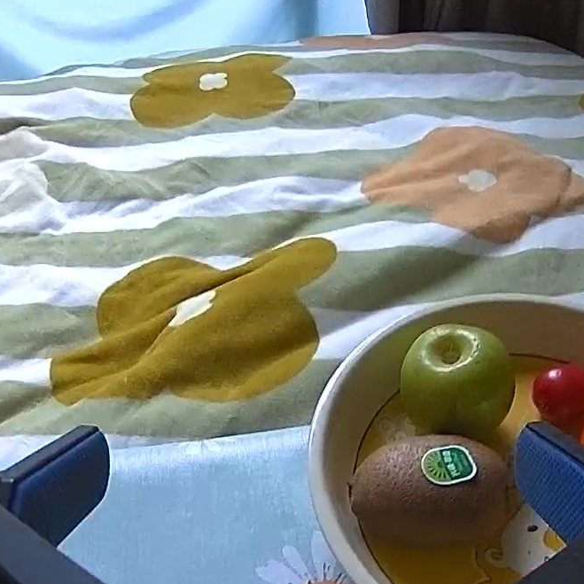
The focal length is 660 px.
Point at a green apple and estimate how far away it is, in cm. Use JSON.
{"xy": [456, 377], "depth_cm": 27.4}
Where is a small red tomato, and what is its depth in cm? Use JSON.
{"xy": [565, 389], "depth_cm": 29.3}
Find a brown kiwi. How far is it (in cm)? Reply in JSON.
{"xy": [398, 502], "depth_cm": 24.4}
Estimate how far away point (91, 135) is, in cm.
93.4
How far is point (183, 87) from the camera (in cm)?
103.4
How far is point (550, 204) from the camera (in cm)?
77.7
